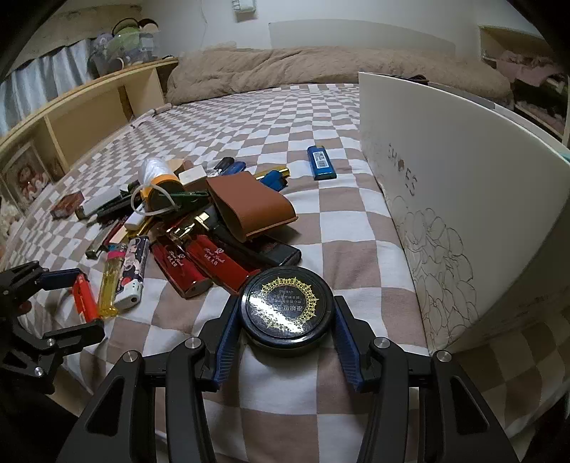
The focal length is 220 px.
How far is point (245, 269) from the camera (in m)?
0.134
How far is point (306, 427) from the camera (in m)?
0.079
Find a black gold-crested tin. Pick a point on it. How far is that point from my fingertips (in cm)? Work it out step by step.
Where the fingertips would meet: at (289, 306), depth ≈ 12.9 cm
Black gold-crested tin: at (285, 311), depth ≈ 10.2 cm
Forward = object depth − fingertip depth = 10.2 − 12.9 = -2.7 cm
Right of the fingertips ≈ -0.2 cm
Down from the fingertips ≈ -0.5 cm
Total distance = √(forward² + right² + down²) = √((-2.7)² + (-0.2)² + (-0.5)²) = 2.8 cm
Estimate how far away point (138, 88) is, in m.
0.763
